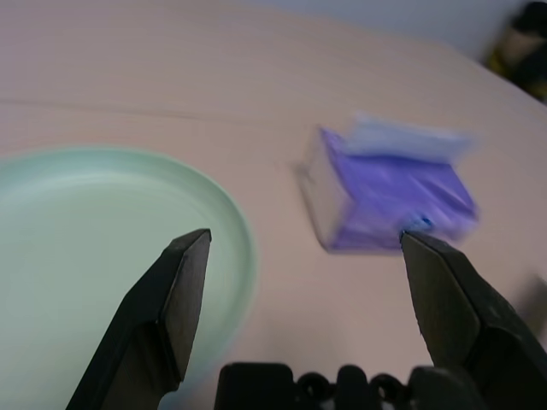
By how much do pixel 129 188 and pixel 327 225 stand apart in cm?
15.3

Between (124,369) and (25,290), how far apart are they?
15.7 centimetres

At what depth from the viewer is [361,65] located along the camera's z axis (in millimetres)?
658

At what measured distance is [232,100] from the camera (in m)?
0.420

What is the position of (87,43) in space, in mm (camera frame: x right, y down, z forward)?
(-251, -218, 447)

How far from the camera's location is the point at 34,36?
0.426 meters

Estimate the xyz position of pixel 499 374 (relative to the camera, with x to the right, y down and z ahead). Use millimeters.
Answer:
(48, 36, 71)

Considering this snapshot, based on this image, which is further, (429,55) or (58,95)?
(429,55)

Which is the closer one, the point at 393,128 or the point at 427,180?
the point at 393,128

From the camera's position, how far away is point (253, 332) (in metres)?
0.204

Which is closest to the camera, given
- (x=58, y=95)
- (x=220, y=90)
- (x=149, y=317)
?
(x=149, y=317)

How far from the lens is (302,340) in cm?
20.7

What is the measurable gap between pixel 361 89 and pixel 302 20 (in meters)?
0.377

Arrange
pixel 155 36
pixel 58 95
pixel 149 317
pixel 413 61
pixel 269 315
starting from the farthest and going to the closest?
pixel 413 61
pixel 155 36
pixel 58 95
pixel 269 315
pixel 149 317

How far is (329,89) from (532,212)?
1.043 ft

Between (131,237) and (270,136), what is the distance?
0.668ft

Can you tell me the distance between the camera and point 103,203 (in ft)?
0.778

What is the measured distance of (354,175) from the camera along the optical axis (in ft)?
0.808

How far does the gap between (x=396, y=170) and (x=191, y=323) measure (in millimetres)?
214

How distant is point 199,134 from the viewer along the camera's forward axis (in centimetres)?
34.8

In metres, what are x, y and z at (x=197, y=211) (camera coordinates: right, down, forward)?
(-0.056, 0.005, 0.241)

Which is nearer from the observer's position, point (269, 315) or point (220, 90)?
point (269, 315)

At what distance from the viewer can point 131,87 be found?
0.387 metres
